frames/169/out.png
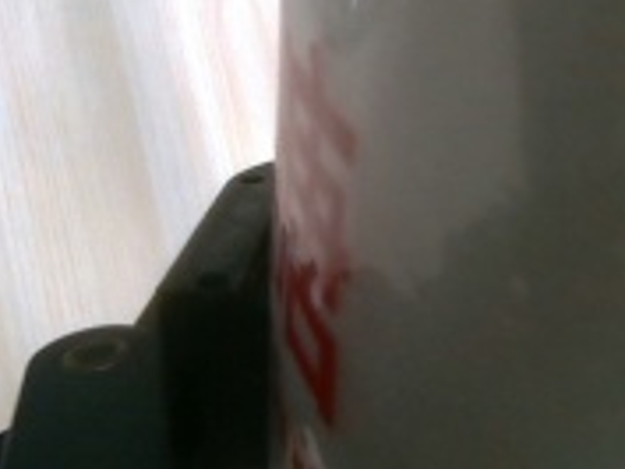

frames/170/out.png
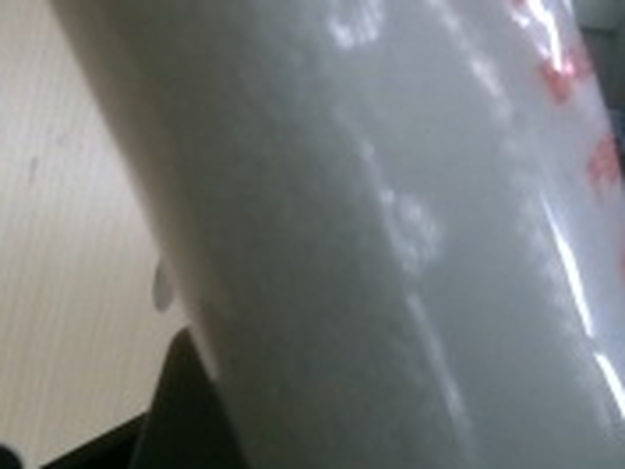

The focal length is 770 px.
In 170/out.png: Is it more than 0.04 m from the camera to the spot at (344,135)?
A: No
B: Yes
B
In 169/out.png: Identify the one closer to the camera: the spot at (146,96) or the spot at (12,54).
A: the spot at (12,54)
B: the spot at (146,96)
A
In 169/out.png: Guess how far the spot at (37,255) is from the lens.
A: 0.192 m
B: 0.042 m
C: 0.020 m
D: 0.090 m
A
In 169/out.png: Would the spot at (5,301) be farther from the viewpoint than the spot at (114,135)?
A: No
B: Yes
A
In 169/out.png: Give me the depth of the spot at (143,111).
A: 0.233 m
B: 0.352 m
A
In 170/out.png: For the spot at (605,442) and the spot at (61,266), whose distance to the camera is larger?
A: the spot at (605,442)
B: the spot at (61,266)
B
